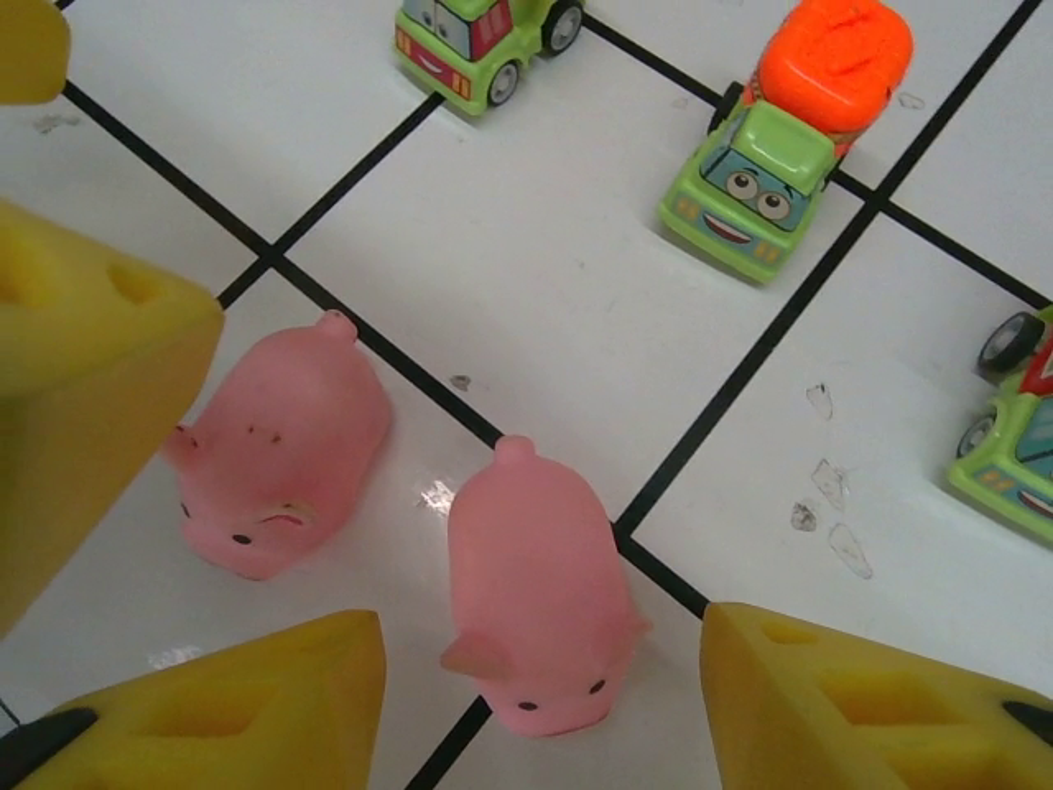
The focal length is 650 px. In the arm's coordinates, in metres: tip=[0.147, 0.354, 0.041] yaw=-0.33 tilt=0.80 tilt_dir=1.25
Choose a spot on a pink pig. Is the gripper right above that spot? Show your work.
Pink pig: pixel (540, 593)
Going straight down, the gripper lands at: (541, 641)
Gap right in the image ≈ 0.000 m
Gap up in the image ≈ 0.007 m
Image right, in the arm's axes = (cos(yaw), sin(yaw)) = (cos(-0.33), sin(-0.33)) = (0.946, -0.324)
Image up, in the arm's axes = (-sin(yaw), cos(yaw)) = (0.324, 0.946)
Move = gap right · image right + gap up · image up = 0.000 · (0.946, -0.324) + 0.007 · (0.324, 0.946) = (0.002, 0.007) m
Target = tip + move = (0.147, 0.354) + (0.002, 0.007) = (0.149, 0.361) m
Length of the move = √(0.002² + 0.007²) = 0.007 m
Lined up (within 0.02 m)? 0.007 < 0.02, so yes
